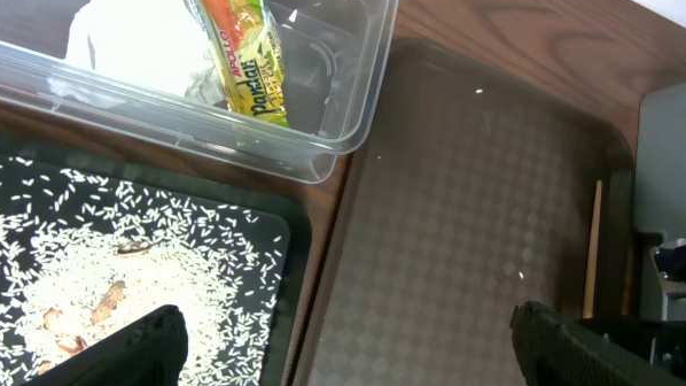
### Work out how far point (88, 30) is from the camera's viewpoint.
267 mm.

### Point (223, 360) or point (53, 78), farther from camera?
Point (223, 360).

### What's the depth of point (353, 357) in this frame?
299 mm.

